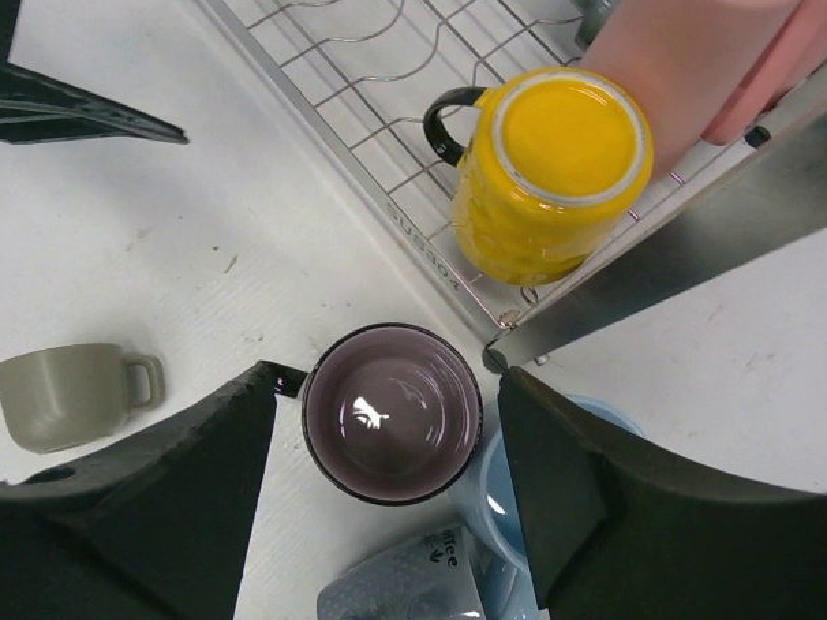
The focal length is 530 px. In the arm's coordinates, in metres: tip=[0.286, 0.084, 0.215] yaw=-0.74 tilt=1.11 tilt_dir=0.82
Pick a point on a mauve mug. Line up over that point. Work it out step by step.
Mauve mug: pixel (392, 399)
Where the gripper would land: (387, 412)
Offset right in the picture ≈ 0.003 m
Offset up in the picture ≈ 0.008 m
Picture right, in the arm's axes = (cos(yaw), sin(yaw)) = (cos(-0.74), sin(-0.74)) = (0.738, -0.674)
Picture up, in the arm's axes = (-sin(yaw), cos(yaw)) = (0.674, 0.738)
Move = offset right * picture right + offset up * picture up = 0.003 * (0.738, -0.674) + 0.008 * (0.674, 0.738) = (0.008, 0.004) m
Goal = tip + move = (0.286, 0.084) + (0.008, 0.004) = (0.294, 0.088) m
Distance to move = sqrt(0.008^2 + 0.004^2) = 0.009 m
Lined up before the move (within 0.02 m)? 0.009 < 0.02, so yes
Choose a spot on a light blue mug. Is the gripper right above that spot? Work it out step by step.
Light blue mug: pixel (482, 496)
Where the gripper would land: (387, 412)
Offset right in the picture ≈ 0.045 m
Offset up in the picture ≈ -0.044 m
Picture right, in the arm's axes = (cos(yaw), sin(yaw)) = (cos(-0.74), sin(-0.74)) = (0.738, -0.674)
Picture up, in the arm's axes = (-sin(yaw), cos(yaw)) = (0.674, 0.738)
Move = offset right * picture right + offset up * picture up = 0.045 * (0.738, -0.674) + (-0.044) * (0.674, 0.738) = (0.004, -0.063) m
Goal = tip + move = (0.286, 0.084) + (0.004, -0.063) = (0.290, 0.021) m
Distance to move = sqrt(0.004^2 + (-0.063)^2) = 0.063 m
Lined up (within 0.02 m)? 0.063 >= 0.02, so no
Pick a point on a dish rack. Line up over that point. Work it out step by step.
Dish rack: pixel (360, 55)
Where the gripper would land: (387, 412)
Offset right in the picture ≈ -0.021 m
Offset up in the picture ≈ 0.266 m
Picture right, in the arm's axes = (cos(yaw), sin(yaw)) = (cos(-0.74), sin(-0.74)) = (0.738, -0.674)
Picture up, in the arm's axes = (-sin(yaw), cos(yaw)) = (0.674, 0.738)
Move = offset right * picture right + offset up * picture up = -0.021 * (0.738, -0.674) + 0.266 * (0.674, 0.738) = (0.164, 0.210) m
Goal = tip + move = (0.286, 0.084) + (0.164, 0.210) = (0.450, 0.294) m
Distance to move = sqrt(0.164^2 + 0.210^2) = 0.266 m
Lined up before the move (within 0.02 m)? 0.266 >= 0.02, so no
